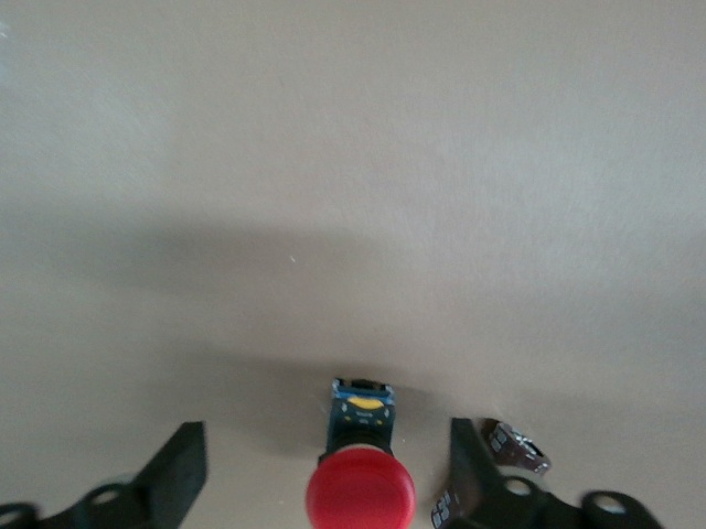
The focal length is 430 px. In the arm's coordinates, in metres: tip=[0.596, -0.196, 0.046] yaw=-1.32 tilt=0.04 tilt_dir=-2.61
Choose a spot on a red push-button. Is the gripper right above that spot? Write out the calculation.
Red push-button: pixel (360, 494)
Spot straight below the gripper: (329, 430)
Error right in the image ~ 0.011 m
Error up in the image ~ -0.012 m
Image right, in the arm's axes = (cos(yaw), sin(yaw)) = (cos(-1.32), sin(-1.32)) = (0.248, -0.969)
Image up, in the arm's axes = (-sin(yaw), cos(yaw)) = (0.969, 0.248)
Move = error right * image right + error up * image up = 0.011 * (0.248, -0.969) + (-0.012) * (0.969, 0.248) = (-0.009, -0.014) m
Goal = tip + move = (0.596, -0.196) + (-0.009, -0.014) = (0.587, -0.210) m
Length of the move = sqrt((-0.009)**2 + (-0.014)**2) = 0.017 m
Lined up (within 0.02 m)? 0.017 < 0.02, so yes
